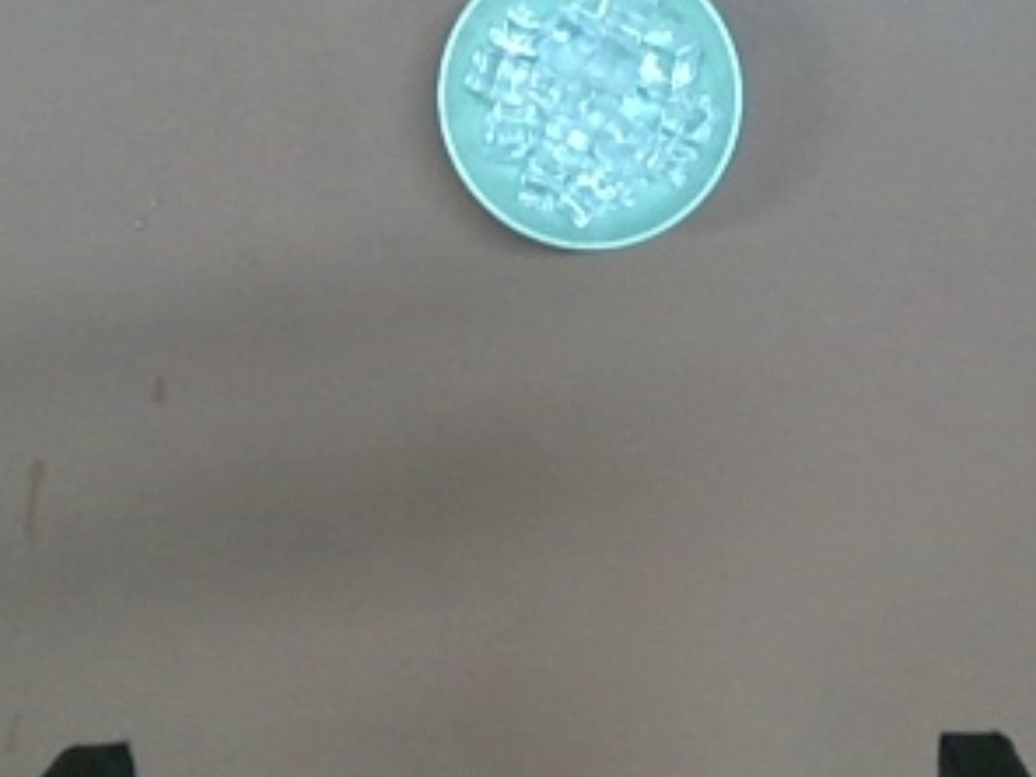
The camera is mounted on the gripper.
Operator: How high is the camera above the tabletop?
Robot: 653 mm.
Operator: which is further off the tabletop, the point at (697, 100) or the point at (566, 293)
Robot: The point at (697, 100).
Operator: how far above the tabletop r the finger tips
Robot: 503 mm.
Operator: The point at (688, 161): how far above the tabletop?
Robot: 33 mm.
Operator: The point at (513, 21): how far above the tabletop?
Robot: 29 mm.
